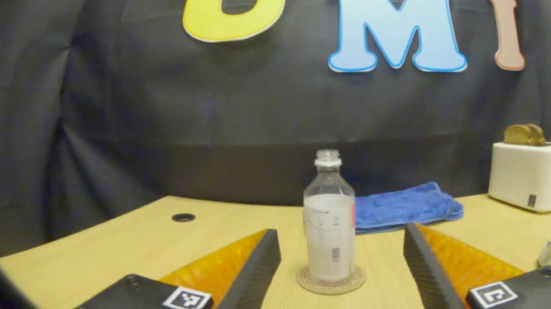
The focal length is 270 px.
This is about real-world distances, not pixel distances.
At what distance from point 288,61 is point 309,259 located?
20.48 inches

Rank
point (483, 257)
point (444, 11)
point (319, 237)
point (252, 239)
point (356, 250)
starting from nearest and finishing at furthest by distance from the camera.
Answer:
point (483, 257)
point (252, 239)
point (319, 237)
point (356, 250)
point (444, 11)

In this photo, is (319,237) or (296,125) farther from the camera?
(296,125)

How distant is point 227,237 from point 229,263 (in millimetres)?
420

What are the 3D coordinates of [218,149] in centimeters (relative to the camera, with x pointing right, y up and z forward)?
(-15.2, 1.3, 69.6)

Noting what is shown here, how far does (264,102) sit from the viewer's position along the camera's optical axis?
0.654m

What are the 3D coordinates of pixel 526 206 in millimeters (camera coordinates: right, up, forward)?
(534, -166, 379)

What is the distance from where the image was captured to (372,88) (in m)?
0.597

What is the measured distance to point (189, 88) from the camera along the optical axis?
69.1 centimetres

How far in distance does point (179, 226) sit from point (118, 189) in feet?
1.338

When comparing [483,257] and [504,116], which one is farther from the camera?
[504,116]

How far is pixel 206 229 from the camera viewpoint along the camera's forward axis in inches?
21.48

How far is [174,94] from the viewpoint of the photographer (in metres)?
0.702

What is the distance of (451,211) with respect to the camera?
473mm

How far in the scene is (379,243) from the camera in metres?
0.437

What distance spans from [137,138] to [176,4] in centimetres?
48.5

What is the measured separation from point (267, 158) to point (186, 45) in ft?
1.419

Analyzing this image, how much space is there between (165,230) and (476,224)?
25.62 inches

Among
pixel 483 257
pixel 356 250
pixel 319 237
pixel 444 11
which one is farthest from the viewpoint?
pixel 444 11

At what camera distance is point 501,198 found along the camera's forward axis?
0.476 meters

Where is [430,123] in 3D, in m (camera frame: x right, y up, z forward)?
(0.389, 0.080, 0.580)

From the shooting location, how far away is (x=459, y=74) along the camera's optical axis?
21.39 inches
